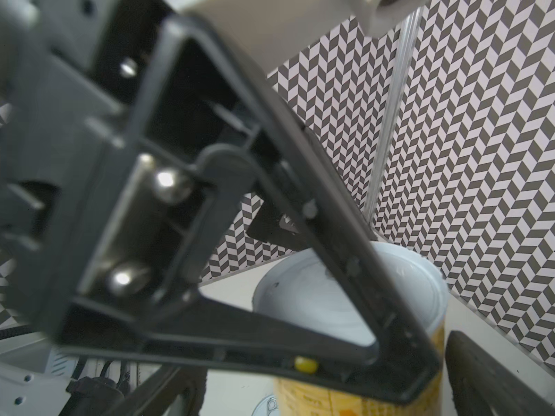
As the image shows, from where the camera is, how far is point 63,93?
0.049 metres

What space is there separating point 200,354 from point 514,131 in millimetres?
623

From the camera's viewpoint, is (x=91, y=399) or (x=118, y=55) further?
(x=91, y=399)

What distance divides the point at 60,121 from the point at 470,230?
67.7 cm

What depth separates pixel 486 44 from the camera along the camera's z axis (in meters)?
0.426

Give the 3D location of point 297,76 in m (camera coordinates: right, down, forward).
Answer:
(0.049, -0.269, 0.517)

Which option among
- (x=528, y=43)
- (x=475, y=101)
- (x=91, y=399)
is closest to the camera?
(x=91, y=399)

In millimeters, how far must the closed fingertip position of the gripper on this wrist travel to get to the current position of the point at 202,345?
49

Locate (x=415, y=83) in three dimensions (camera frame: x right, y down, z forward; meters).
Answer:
(0.373, -0.314, 0.582)

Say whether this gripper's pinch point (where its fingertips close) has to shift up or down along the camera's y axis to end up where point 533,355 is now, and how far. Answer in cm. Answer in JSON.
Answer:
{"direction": "down", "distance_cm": 24.4}

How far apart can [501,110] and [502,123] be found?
0.97 inches

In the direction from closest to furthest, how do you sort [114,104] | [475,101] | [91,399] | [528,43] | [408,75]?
[114,104] → [91,399] → [528,43] → [475,101] → [408,75]

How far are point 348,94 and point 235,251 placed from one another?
491mm

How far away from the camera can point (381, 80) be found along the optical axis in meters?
0.603

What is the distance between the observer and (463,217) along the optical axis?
0.506 metres

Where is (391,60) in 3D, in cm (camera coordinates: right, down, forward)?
(30.4, -36.7, 58.7)

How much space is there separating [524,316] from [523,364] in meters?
0.091

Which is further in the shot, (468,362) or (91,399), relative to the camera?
(91,399)

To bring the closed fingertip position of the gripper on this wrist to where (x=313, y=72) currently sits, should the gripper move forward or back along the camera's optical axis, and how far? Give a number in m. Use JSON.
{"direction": "forward", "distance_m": 0.434}

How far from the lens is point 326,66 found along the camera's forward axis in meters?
0.530

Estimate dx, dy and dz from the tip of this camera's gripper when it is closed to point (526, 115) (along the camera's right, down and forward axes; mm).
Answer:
(461, -224, 288)

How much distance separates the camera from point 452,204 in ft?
1.740

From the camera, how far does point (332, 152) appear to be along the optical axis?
64.3 centimetres

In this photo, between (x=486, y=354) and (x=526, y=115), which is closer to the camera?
(x=486, y=354)

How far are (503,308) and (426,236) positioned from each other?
0.229m

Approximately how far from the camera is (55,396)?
0.928 feet

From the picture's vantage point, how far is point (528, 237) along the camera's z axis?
0.393 metres
